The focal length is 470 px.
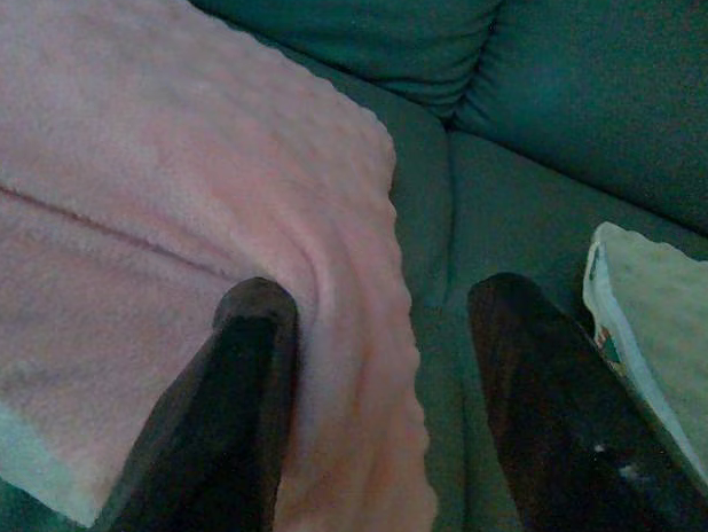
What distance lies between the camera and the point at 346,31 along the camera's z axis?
420mm

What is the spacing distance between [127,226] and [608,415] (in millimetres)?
97

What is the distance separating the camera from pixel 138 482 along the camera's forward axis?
2.20 inches

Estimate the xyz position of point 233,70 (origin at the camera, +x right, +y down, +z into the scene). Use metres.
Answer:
(-0.050, -0.082, 0.192)

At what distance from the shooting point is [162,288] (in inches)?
3.96

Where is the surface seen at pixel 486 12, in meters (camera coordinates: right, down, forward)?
(0.123, -0.236, 0.427)

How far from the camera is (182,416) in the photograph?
6.1cm

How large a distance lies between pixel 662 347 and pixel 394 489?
204 mm

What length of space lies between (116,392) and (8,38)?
10.2 cm

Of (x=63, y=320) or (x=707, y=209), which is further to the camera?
(x=707, y=209)

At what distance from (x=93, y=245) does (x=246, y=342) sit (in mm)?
50

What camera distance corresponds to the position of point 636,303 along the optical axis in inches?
10.40

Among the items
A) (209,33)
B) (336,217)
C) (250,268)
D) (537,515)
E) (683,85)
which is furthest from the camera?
(683,85)

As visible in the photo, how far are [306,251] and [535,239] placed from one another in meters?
0.292

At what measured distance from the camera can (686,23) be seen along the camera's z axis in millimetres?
404

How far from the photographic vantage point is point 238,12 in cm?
41.0

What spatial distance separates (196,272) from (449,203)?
261 mm

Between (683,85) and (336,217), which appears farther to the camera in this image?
(683,85)

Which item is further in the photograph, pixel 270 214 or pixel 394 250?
pixel 394 250

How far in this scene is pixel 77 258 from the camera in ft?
0.314

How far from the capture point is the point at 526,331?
0.075m

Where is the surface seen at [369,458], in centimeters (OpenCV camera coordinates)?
(0.3, 4.3, 10.3)

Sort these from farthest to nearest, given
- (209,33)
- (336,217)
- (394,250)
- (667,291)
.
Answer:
(667,291) > (209,33) > (394,250) > (336,217)
